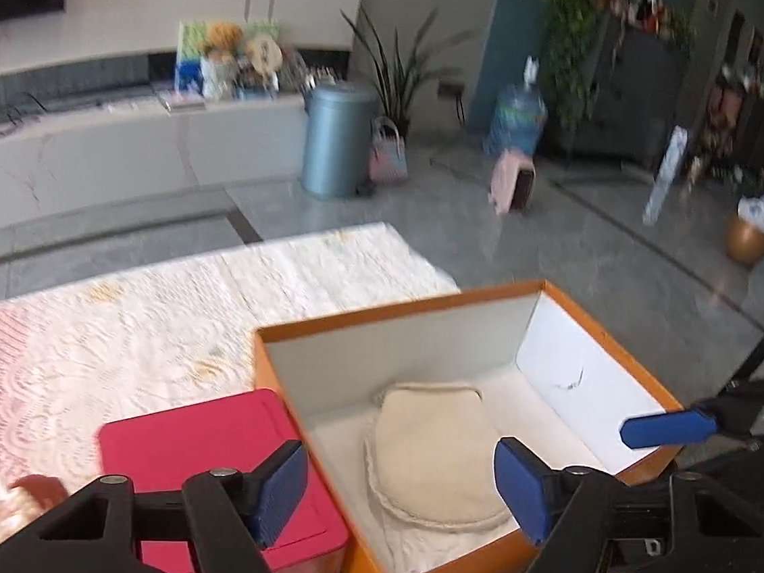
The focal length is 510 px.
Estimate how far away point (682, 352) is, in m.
1.460
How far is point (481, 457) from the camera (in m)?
0.406
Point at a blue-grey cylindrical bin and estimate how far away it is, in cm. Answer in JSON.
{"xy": [344, 107], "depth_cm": 159.0}
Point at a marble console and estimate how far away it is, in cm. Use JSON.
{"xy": [62, 163], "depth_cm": 130.5}
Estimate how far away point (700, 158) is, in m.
3.675
